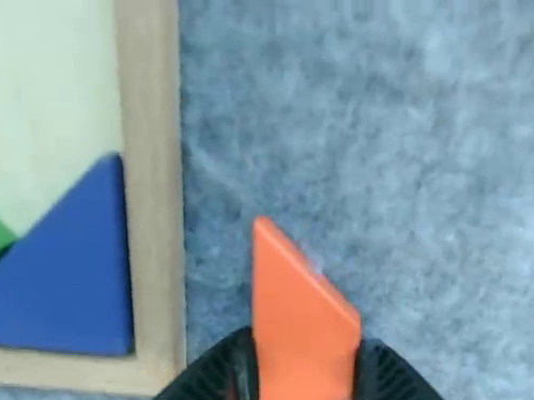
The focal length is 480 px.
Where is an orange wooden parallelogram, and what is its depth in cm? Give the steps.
Location: (307, 328)
Endpoints: (257, 353), (354, 353)
Apparent span = 354 - 257 = 97 px
Physical span ≈ 2.3 cm
Depth = focal length * physical span / apparent span = 480 * 2.3 / 97 = 11.4 cm
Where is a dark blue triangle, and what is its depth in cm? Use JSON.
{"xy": [56, 294], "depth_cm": 11.2}
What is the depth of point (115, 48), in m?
0.10
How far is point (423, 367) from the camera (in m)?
0.12
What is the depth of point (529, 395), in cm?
12.5
